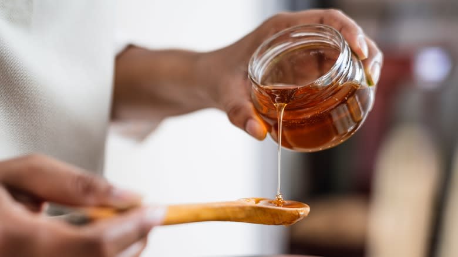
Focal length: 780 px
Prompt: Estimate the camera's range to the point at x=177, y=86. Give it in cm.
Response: 64.7

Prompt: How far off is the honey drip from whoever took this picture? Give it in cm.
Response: 53.5

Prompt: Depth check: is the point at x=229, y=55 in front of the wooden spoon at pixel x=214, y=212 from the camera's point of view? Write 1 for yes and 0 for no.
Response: 0

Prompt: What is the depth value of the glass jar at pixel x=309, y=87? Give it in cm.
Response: 50.0

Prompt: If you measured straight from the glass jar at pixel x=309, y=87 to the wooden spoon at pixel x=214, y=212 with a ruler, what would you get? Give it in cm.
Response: 11.0

